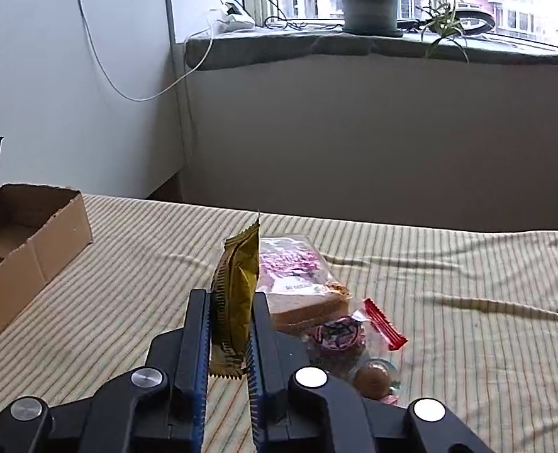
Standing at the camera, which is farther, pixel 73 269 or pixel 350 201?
pixel 350 201

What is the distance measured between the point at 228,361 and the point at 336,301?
194 mm

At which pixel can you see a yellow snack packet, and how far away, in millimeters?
[234, 303], 106 millimeters

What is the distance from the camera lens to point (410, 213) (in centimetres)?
84.2

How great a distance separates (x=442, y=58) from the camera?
2.196 feet

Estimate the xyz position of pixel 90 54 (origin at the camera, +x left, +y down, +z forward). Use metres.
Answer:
(0.319, -0.298, 0.566)

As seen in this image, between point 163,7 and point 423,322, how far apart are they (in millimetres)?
814

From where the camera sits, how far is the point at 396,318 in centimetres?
31.5

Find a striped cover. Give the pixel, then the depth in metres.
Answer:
(502, 342), 0.278 metres

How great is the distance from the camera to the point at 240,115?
2.779ft

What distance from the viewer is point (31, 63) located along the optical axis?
44.5 centimetres

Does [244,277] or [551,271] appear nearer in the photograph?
[244,277]

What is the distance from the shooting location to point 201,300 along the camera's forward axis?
107 mm

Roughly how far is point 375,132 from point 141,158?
0.497 metres

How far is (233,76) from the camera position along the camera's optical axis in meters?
0.806

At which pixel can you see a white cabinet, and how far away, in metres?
[18, 71], 0.425 metres

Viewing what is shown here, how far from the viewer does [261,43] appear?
75.4 cm

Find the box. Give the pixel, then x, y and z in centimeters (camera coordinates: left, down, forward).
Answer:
(30, 260), at (23.2, 3.6, 31.2)

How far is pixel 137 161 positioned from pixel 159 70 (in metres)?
0.213

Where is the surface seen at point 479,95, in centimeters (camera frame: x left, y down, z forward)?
(-41.6, -25.5, 68.2)

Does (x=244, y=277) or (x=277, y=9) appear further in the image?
(x=277, y=9)
